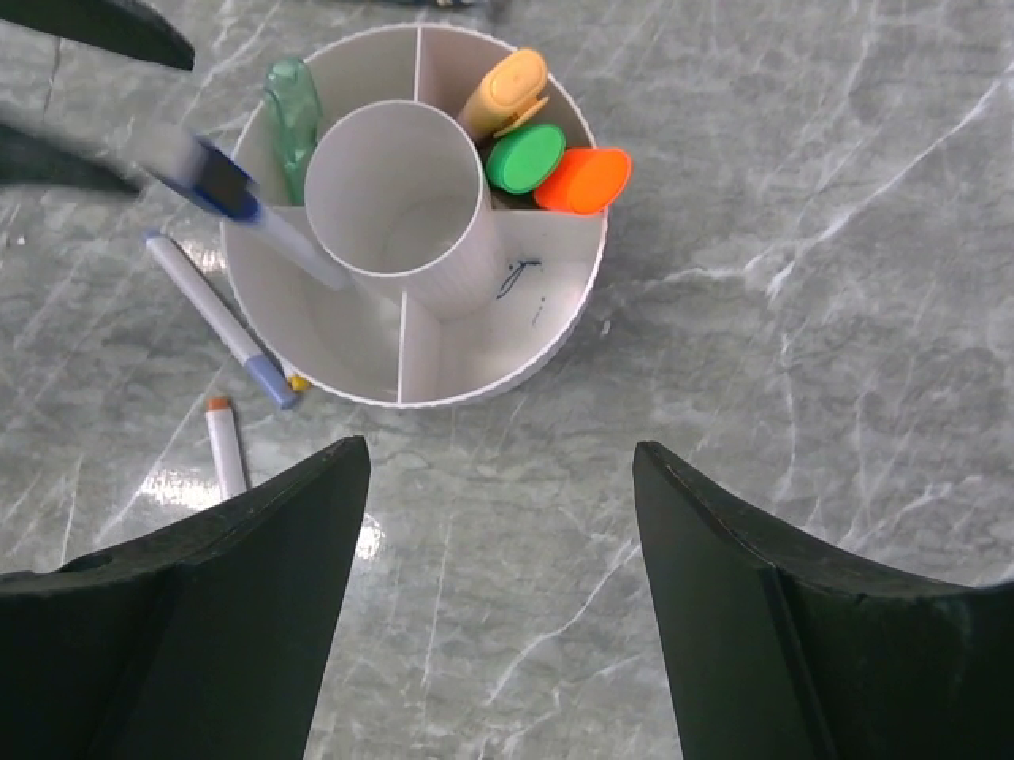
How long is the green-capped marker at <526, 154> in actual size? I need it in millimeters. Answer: Probably 28 mm.
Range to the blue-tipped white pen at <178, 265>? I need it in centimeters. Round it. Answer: The camera is 33 cm from the blue-tipped white pen at <178, 265>.
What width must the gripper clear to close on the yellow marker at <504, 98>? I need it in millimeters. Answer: I'd estimate 19 mm.
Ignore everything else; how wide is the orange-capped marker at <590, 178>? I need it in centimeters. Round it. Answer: About 3 cm across.
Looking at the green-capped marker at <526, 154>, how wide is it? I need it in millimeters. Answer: Maybe 19 mm.
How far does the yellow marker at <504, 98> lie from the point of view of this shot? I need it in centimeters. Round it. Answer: 19 cm or so.
